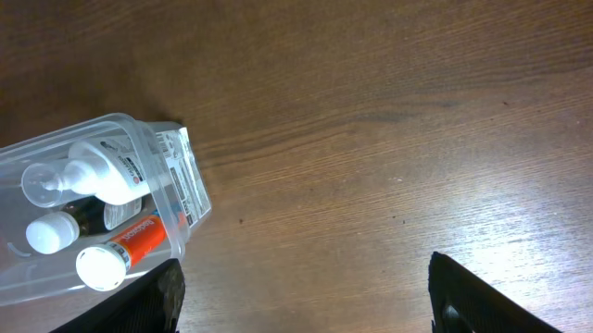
> Would you say the white cap near [52, 232] is to the right of my fingertips?
No
> To be horizontally centred in the wrist-camera photo, does the bottle near [87, 217] need to move right or left?
Right
